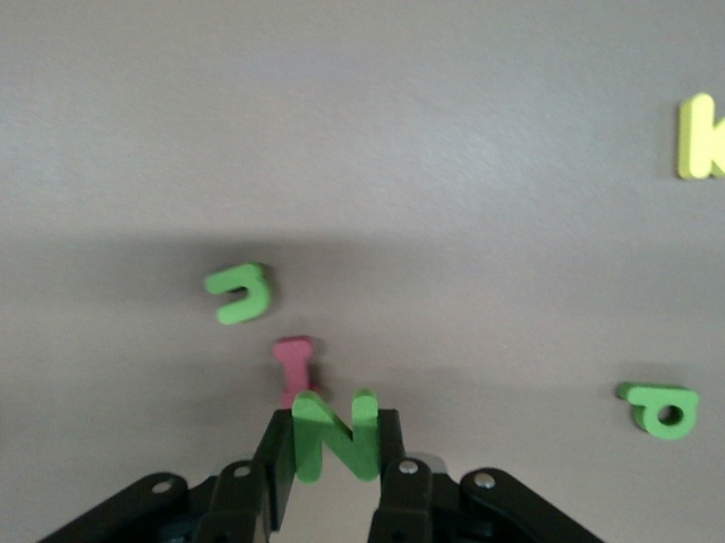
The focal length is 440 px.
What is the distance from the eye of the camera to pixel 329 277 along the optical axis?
0.644ft

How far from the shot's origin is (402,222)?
193 mm

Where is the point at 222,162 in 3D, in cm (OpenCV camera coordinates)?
(-6.2, -4.8, 18.9)

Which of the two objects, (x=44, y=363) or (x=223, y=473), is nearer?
(x=223, y=473)

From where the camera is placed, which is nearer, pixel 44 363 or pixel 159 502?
pixel 159 502

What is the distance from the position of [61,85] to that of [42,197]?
49 mm

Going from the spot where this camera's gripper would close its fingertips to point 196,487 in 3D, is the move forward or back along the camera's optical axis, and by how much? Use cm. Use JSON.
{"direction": "back", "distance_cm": 4.8}

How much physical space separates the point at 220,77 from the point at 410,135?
0.084 meters

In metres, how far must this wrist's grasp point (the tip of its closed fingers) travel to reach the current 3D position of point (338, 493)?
0.066

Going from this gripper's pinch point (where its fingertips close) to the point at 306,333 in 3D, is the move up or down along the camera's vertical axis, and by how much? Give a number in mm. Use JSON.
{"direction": "up", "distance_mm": 32}

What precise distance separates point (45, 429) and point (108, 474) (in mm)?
36

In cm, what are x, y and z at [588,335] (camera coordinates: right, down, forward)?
(10.2, 2.8, 20.0)

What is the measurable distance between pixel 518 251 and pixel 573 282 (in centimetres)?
2.9

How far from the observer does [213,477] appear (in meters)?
0.128

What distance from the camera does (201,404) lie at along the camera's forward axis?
0.672 ft

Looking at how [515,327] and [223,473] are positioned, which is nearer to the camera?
[223,473]

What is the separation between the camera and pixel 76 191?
191 millimetres

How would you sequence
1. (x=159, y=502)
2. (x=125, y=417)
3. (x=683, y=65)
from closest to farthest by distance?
(x=159, y=502), (x=683, y=65), (x=125, y=417)

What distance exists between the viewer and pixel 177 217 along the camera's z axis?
0.633ft

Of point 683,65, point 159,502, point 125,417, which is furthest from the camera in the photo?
point 125,417

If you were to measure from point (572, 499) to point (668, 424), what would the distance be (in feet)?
0.187

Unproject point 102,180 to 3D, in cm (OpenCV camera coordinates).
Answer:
(-11.5, -4.1, 19.1)

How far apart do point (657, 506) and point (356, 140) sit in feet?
0.740

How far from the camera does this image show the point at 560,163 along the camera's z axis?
18.9cm

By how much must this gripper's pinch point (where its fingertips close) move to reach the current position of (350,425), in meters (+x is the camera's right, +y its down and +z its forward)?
(0.004, 0.012, 0.042)

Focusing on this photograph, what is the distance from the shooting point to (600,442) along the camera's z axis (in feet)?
0.678

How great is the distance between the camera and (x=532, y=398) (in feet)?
0.669
